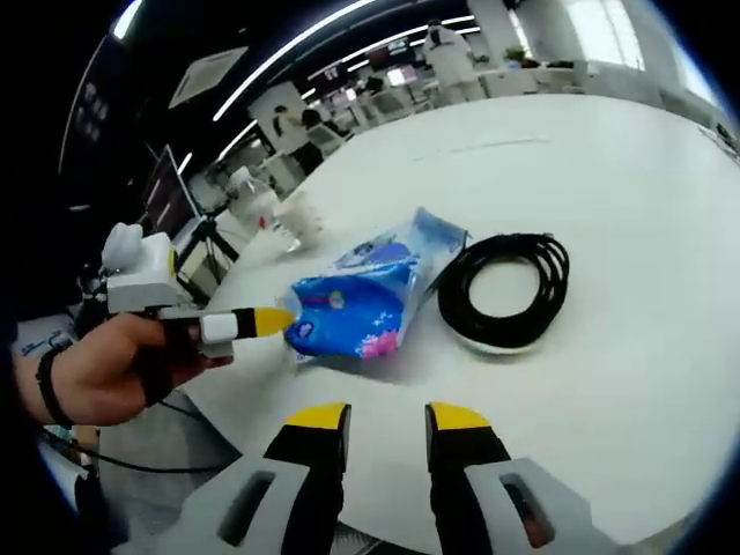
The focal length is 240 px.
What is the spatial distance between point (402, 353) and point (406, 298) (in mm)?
47

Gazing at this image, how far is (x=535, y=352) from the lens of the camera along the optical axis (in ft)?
0.471

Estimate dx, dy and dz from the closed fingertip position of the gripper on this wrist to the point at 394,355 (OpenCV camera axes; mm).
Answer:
(0, 0, 68)

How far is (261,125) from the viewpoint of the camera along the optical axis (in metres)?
3.673

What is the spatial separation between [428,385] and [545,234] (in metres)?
0.182

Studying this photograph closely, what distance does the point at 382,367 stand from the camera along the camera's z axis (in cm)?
19.4

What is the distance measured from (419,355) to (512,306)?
3.33 inches

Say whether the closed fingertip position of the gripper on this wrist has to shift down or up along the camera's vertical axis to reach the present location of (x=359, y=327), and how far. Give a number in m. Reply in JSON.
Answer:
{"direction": "up", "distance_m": 0.024}

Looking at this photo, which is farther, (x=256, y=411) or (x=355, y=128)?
(x=355, y=128)

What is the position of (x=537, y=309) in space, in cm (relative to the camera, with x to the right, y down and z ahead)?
(11.5, 1.5, 15.4)

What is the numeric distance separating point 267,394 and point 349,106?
12.141ft

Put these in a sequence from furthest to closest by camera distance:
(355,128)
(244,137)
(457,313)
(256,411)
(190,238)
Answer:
(244,137) > (355,128) > (190,238) > (256,411) > (457,313)

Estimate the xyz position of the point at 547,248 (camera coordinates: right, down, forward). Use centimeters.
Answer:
(14.1, -3.4, 17.0)

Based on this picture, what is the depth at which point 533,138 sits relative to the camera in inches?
13.51

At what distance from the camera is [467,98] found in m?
1.946

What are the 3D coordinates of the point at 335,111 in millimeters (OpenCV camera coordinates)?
(-643, -2552, 2804)

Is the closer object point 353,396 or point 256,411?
point 353,396

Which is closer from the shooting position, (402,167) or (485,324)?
(485,324)

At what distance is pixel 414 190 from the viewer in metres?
0.369

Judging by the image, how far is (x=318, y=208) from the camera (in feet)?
1.650

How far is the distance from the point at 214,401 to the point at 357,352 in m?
0.251

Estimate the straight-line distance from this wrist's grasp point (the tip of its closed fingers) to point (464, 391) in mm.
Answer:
55

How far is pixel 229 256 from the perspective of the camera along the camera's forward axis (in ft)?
2.266

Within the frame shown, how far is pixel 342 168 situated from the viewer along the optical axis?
65.5 centimetres

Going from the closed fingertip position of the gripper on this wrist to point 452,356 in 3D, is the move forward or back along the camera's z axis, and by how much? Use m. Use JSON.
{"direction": "forward", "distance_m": 0.045}

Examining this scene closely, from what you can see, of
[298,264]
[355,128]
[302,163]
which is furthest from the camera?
[302,163]

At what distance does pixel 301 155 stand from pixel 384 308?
3.424 metres
